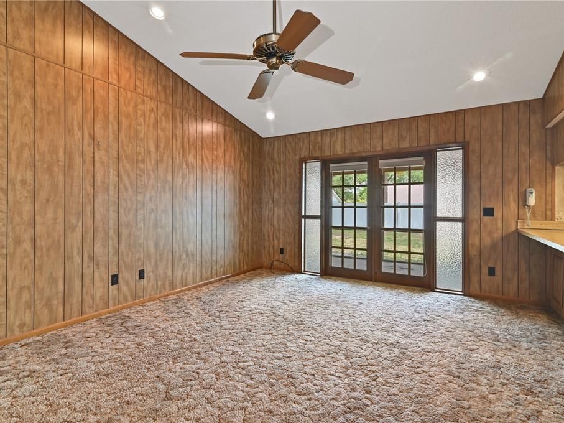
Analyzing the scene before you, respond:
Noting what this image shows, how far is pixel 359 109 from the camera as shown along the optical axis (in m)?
4.17

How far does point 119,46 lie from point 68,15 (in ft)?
1.69

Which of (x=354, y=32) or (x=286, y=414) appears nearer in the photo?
(x=286, y=414)

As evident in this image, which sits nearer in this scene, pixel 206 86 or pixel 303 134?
pixel 206 86

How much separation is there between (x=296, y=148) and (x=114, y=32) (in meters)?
3.03

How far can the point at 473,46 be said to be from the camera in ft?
9.29

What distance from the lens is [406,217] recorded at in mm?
4331

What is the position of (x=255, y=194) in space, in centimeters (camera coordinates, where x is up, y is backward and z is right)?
(32, -543, -49)

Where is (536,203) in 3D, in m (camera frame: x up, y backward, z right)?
(0.10, -3.49, 3.07)

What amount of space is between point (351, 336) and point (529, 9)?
10.3 feet

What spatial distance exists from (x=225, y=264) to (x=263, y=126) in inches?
96.6

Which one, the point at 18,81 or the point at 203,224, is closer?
the point at 18,81

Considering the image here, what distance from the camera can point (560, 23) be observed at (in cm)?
246

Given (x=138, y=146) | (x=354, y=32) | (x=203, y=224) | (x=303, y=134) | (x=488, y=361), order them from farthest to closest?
(x=303, y=134) → (x=203, y=224) → (x=138, y=146) → (x=354, y=32) → (x=488, y=361)

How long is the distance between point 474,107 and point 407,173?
1.16 m

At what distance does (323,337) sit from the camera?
2.62 metres

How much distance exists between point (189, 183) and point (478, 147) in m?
3.92

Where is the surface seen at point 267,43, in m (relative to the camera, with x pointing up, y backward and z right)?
(1.20, -2.08, -0.11)

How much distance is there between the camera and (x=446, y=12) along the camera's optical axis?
2503mm

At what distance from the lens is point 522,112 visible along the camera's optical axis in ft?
11.7

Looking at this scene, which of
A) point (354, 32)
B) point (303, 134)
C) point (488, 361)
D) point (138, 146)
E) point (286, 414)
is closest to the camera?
point (286, 414)

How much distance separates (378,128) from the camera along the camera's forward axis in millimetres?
4458

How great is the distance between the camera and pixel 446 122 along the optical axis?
3970 mm
